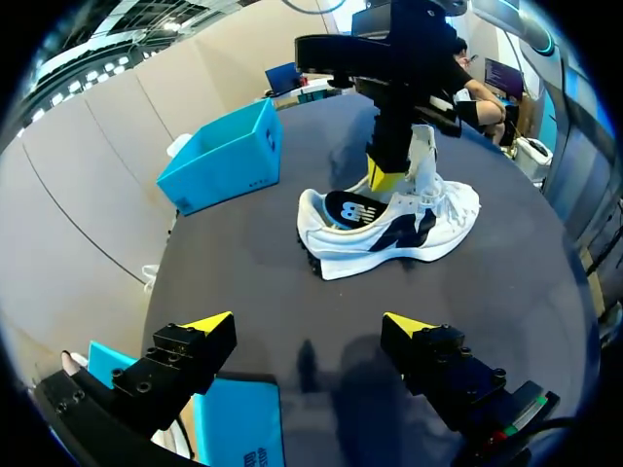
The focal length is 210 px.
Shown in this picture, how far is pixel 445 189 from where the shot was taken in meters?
0.22

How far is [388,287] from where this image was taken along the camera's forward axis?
0.26 metres

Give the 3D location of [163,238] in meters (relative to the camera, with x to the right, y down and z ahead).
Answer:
(-1.416, 0.005, 1.622)

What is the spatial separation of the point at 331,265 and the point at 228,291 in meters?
0.18

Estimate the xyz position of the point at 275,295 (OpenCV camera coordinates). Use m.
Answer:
(-0.051, 0.086, 0.299)

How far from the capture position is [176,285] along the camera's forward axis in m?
0.37

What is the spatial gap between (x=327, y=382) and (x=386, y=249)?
0.608 feet

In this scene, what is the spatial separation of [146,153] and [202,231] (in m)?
1.93

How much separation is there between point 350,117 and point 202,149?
1.818ft

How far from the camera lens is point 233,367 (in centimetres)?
24.0

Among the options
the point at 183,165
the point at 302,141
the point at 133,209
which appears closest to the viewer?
the point at 183,165

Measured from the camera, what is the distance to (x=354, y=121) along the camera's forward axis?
59.6 centimetres

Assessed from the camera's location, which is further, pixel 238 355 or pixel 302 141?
pixel 302 141

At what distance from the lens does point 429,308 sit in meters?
0.22

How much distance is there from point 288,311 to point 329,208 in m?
0.15

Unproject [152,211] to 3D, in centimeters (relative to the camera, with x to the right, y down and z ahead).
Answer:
(-149.7, -25.4, 152.7)

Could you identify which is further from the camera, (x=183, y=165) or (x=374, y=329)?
(x=183, y=165)

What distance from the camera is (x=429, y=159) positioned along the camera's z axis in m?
0.17

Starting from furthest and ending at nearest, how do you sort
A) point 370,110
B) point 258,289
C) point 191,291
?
1. point 370,110
2. point 191,291
3. point 258,289

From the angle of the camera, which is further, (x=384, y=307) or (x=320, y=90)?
(x=320, y=90)

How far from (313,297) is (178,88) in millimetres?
2746

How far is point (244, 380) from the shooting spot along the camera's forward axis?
0.23 metres

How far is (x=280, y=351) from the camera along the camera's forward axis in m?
0.24
